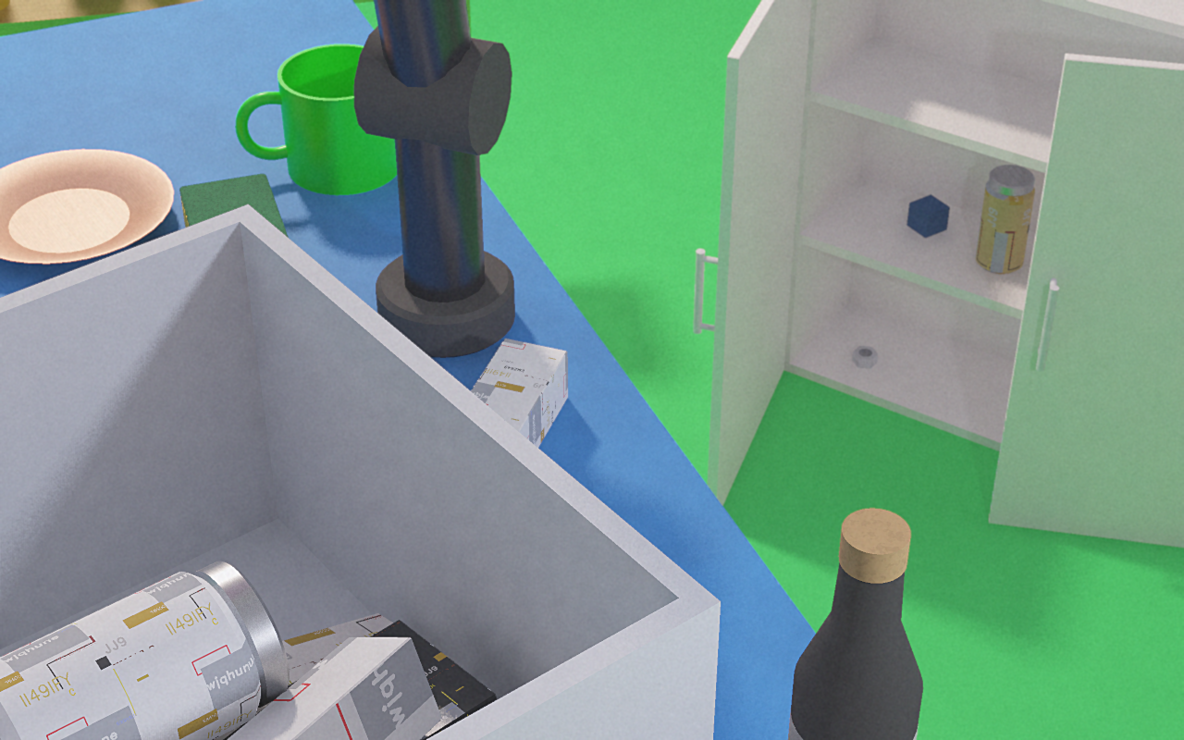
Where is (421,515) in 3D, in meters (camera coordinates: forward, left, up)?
(1.016, 0.089, -0.076)

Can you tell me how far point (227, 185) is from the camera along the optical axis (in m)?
1.445

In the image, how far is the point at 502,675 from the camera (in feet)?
3.311

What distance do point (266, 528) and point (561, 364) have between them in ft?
0.723

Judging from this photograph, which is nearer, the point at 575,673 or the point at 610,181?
the point at 575,673

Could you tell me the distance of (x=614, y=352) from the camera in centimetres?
290.9

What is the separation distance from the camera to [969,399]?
9.170ft

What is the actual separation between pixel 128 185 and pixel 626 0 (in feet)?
8.069

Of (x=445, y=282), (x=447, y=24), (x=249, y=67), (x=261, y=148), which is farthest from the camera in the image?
(x=249, y=67)

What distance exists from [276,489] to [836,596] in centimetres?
43.6

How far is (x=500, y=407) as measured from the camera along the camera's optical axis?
4.015 ft

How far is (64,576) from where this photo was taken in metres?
1.108

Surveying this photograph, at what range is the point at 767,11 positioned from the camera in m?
2.273

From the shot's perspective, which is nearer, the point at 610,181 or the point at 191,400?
the point at 191,400

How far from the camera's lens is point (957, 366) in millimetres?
2857

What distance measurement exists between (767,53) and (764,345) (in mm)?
504

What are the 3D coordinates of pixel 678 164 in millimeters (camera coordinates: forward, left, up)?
(3343, -149, 355)
